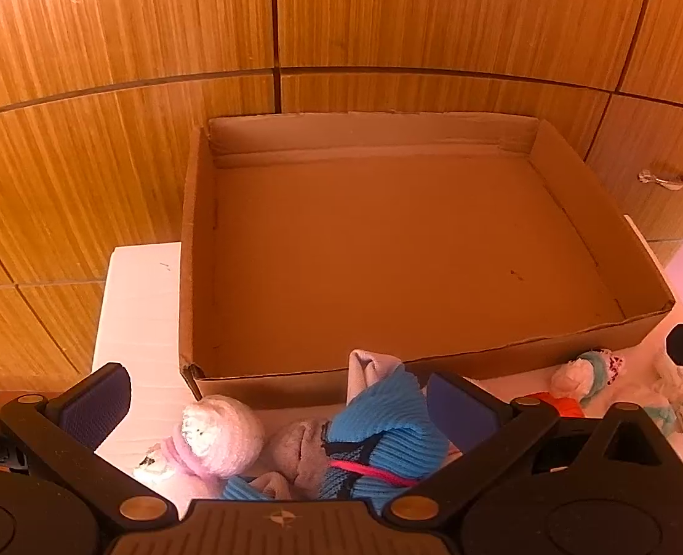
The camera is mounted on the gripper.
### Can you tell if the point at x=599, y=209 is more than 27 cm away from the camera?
yes

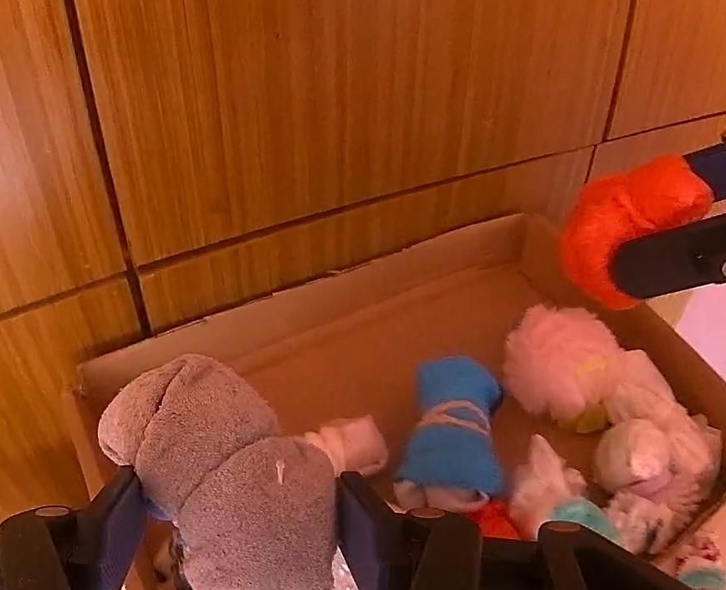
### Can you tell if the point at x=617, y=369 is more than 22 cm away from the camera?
yes

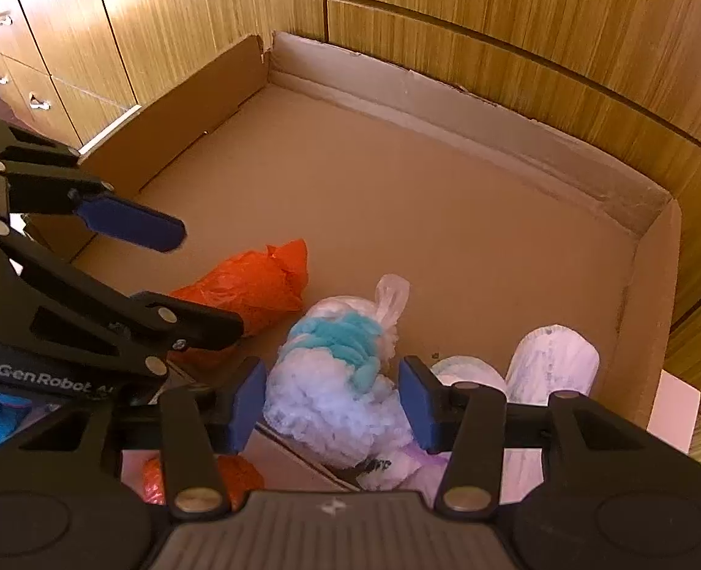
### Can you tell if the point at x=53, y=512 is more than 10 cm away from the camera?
no

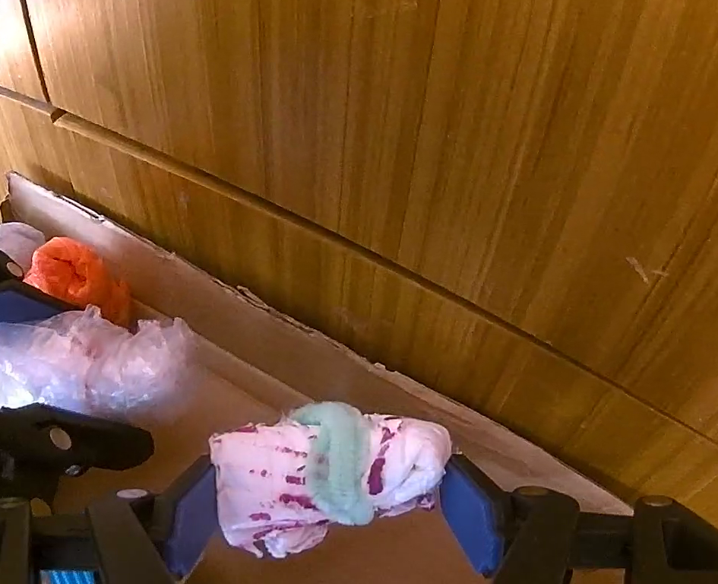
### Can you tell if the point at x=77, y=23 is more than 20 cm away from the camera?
no

